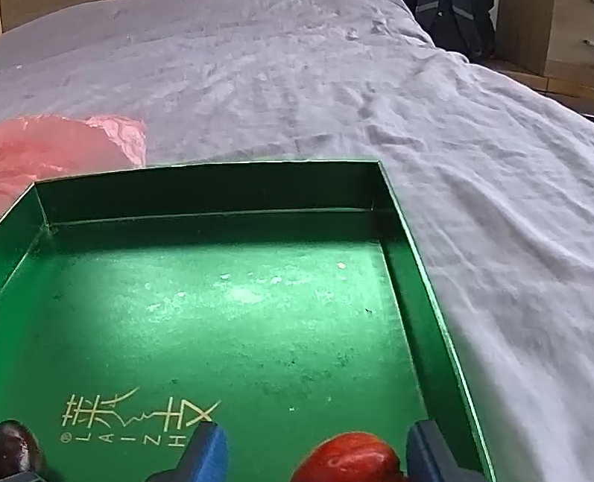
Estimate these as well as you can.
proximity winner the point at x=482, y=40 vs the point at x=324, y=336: the point at x=324, y=336
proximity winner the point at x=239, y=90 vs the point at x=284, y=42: the point at x=239, y=90
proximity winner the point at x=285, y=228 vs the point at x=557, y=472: the point at x=557, y=472
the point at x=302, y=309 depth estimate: 20.3 centimeters
